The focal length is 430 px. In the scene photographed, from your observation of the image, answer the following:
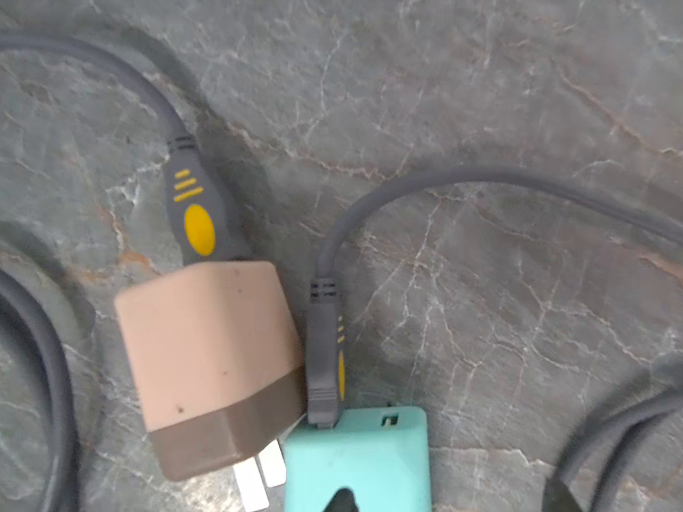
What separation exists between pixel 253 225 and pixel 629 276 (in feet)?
0.411

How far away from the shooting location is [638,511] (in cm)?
12.3

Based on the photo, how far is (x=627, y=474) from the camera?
0.408 ft

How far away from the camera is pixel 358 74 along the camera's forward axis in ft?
0.468

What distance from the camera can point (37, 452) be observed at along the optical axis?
6.32 inches

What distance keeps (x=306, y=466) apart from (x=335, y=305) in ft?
0.136

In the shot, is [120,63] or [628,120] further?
[120,63]

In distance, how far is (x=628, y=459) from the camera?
0.406ft

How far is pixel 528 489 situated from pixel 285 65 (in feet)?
0.503

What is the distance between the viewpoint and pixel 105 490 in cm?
15.7

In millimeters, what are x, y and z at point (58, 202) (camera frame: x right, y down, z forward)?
(-86, -15, 160)

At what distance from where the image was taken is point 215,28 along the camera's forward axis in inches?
5.96

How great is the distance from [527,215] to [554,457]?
0.077m

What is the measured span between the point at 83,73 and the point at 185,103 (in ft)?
0.108

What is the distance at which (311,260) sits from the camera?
0.474 feet

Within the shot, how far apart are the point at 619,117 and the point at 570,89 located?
0.061 feet

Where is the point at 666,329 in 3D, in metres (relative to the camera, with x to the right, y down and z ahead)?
(0.109, 0.023, 0.122)

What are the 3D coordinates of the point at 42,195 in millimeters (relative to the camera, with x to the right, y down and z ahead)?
(-90, -17, 161)

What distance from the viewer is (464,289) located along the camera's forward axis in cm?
13.5

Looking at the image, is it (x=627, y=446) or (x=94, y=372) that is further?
(x=94, y=372)
